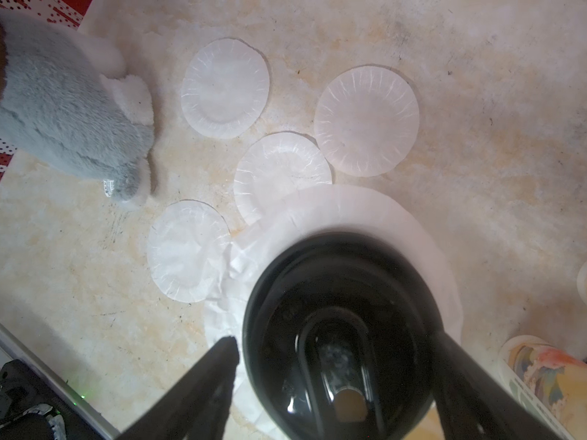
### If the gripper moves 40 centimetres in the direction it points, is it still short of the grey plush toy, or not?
no

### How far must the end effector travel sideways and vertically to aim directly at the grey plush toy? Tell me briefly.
I'd say 26.0 centimetres to the left and 7.6 centimetres up.

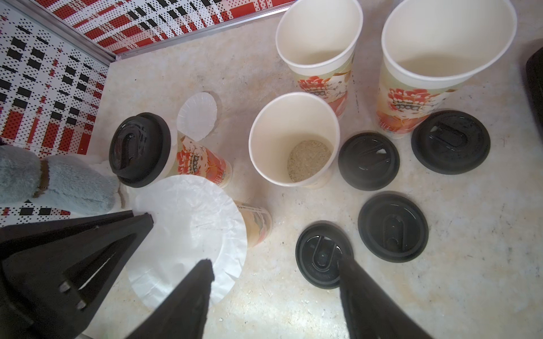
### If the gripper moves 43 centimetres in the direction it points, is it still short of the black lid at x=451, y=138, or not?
no

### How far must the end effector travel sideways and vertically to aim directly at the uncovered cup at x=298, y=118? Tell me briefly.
I'd say 2.8 centimetres to the right and 3.5 centimetres up.

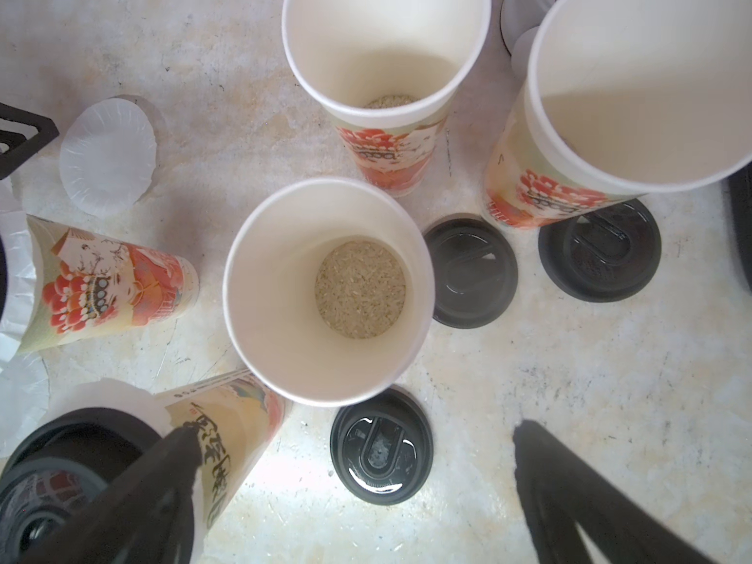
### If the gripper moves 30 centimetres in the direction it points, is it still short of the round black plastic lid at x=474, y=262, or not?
no

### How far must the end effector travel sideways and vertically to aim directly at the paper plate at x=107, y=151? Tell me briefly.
I'd say 26.6 centimetres to the left and 3.5 centimetres up.

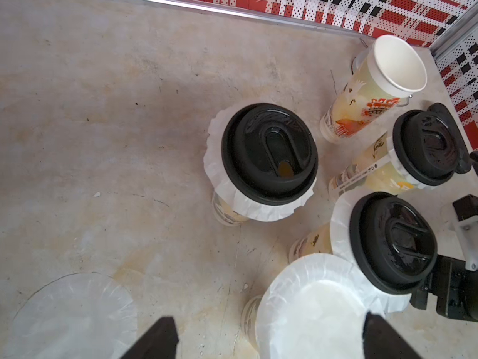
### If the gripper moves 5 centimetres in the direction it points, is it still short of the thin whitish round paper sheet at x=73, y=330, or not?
yes

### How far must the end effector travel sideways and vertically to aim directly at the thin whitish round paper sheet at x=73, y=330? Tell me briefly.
I'd say 21.0 centimetres to the left and 17.2 centimetres down.

